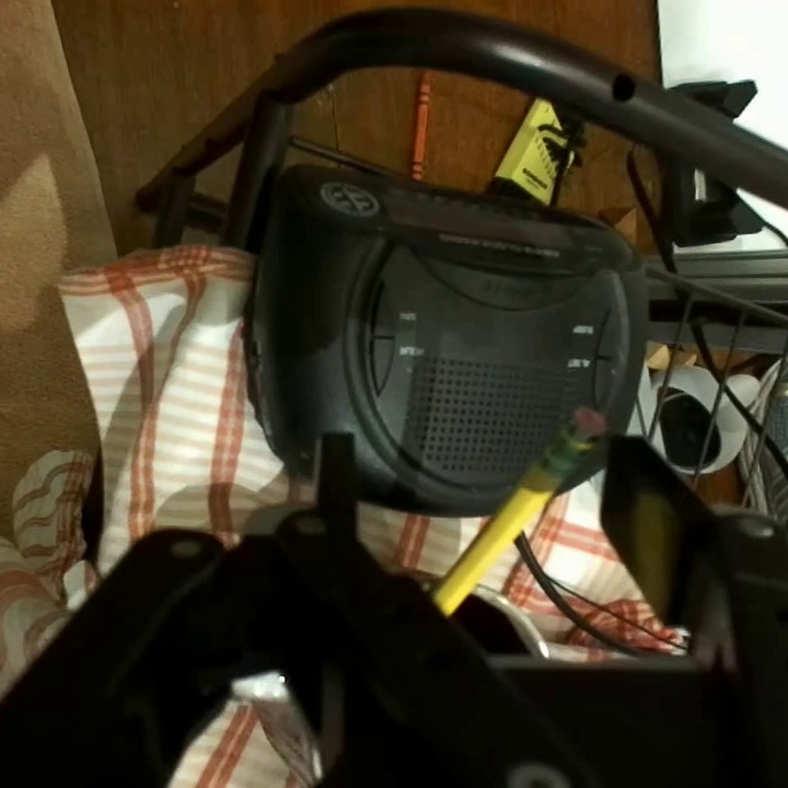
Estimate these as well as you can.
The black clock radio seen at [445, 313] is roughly 0.134 meters across.
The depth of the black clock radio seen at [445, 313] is 0.236 meters.
